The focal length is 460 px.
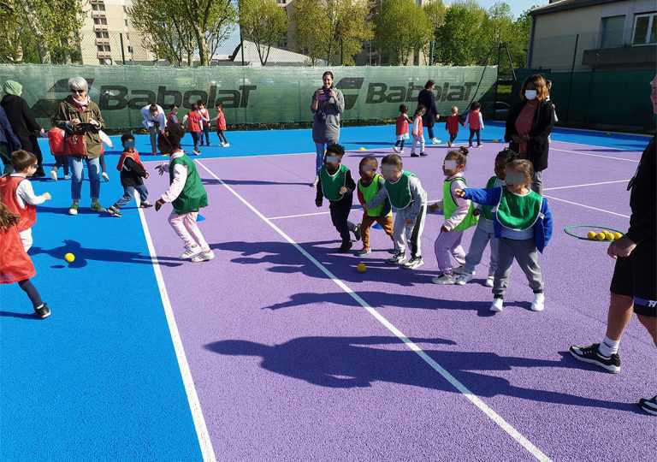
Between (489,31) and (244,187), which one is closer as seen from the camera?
(244,187)

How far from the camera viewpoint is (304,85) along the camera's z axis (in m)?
23.0

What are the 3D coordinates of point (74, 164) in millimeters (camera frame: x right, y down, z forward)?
(-4512, -1179, 8156)

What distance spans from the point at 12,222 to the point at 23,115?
719 cm

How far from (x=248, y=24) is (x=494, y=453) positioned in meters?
68.7

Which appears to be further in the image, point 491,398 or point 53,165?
point 53,165

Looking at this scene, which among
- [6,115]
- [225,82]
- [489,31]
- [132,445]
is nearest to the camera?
[132,445]

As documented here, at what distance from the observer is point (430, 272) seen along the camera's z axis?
591 cm

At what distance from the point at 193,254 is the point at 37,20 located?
21.8 metres

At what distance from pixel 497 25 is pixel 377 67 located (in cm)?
5544

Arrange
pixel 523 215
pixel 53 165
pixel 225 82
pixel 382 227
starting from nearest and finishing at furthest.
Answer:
pixel 523 215
pixel 382 227
pixel 53 165
pixel 225 82

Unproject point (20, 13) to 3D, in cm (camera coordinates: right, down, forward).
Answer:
(-1428, -1011, 2130)

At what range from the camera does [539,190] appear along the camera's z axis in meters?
6.00

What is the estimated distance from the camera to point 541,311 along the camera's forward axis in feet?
15.9

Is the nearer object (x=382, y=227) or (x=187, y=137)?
(x=382, y=227)

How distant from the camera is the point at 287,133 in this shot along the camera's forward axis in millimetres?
22188

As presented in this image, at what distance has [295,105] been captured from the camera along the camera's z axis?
23.0 m

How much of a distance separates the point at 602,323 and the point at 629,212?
17.1 feet

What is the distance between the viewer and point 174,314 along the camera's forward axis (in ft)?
15.9

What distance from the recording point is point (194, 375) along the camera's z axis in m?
3.81

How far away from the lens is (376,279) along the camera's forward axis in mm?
5711

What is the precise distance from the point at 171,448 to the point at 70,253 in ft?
14.4

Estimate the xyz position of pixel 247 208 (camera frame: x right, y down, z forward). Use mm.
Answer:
(-1602, -449, 9086)
